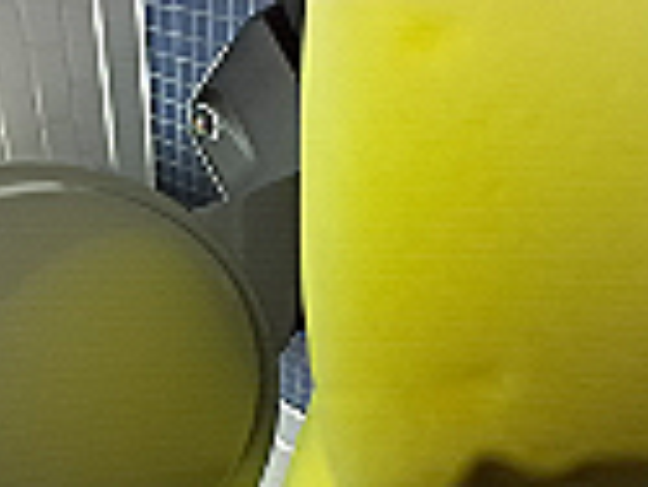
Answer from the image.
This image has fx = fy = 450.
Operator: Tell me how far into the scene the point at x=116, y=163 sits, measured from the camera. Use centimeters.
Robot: 115.7 centimeters.
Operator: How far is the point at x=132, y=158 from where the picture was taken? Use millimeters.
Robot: 1191 millimeters.
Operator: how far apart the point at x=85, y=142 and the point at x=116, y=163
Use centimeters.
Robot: 8.8 centimeters.
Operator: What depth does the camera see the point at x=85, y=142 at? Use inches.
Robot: 42.8 inches.
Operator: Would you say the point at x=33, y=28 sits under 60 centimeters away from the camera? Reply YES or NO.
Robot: NO.
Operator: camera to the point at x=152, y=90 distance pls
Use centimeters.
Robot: 113.1 centimeters.
